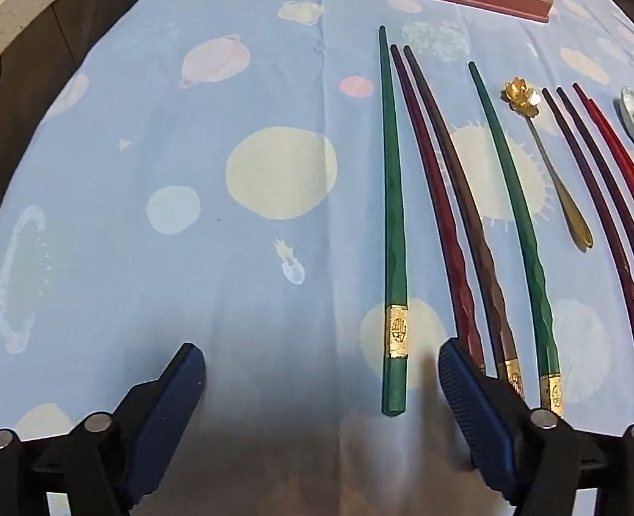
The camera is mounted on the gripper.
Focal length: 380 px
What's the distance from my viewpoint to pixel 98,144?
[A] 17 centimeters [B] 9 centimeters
A
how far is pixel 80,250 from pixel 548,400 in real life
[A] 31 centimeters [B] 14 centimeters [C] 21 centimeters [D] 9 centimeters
C
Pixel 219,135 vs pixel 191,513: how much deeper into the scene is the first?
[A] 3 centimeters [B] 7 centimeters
B
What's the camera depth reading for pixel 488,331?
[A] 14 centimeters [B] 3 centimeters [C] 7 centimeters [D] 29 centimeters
A
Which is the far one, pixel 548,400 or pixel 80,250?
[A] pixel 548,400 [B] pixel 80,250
B
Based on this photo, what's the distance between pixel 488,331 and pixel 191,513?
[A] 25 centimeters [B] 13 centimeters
B
